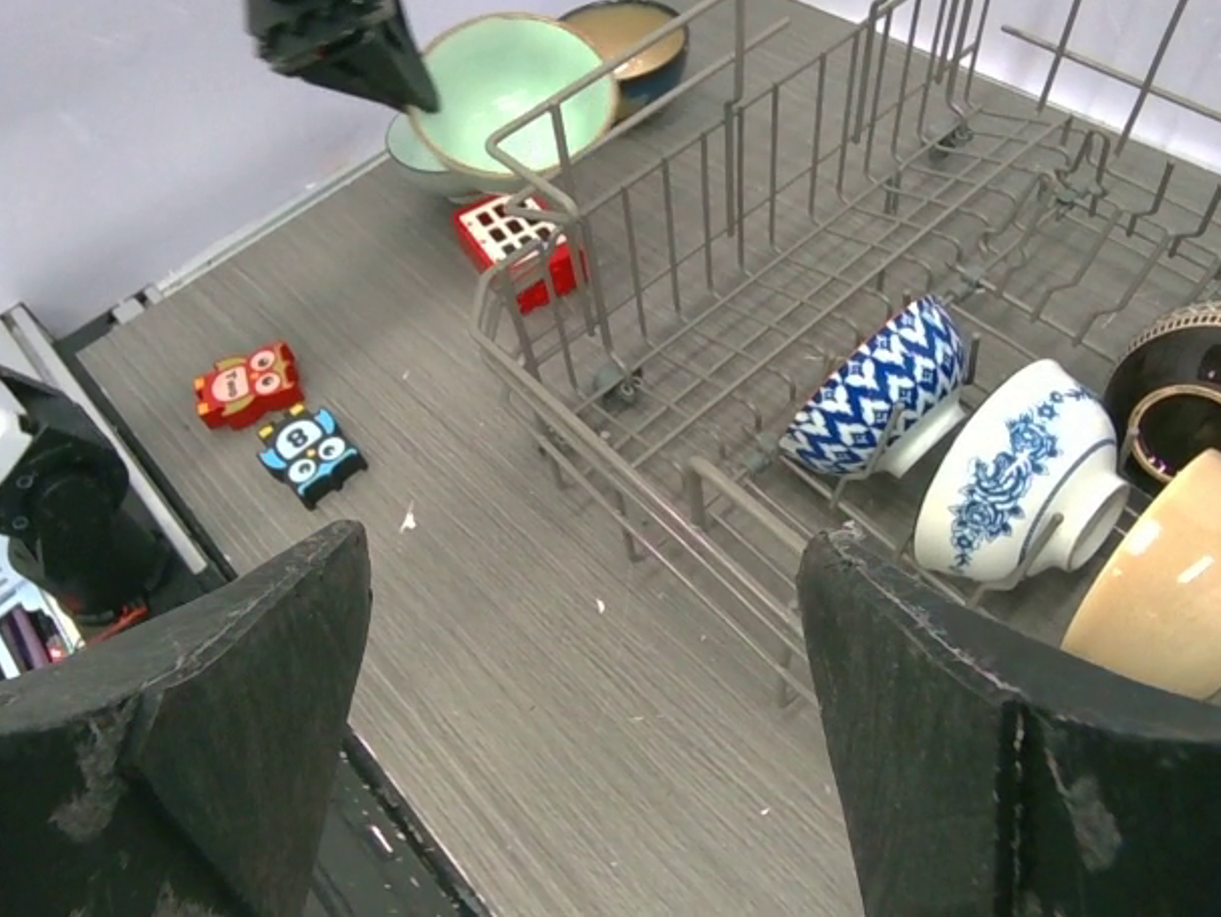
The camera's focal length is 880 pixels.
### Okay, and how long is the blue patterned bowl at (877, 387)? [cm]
Approximately 10.1cm.

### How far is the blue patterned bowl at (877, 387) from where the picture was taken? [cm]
Roughly 42.0cm from the viewpoint.

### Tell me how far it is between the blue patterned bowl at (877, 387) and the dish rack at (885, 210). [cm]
I'd say 28.6cm.

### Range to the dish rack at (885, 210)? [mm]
652mm from the camera.

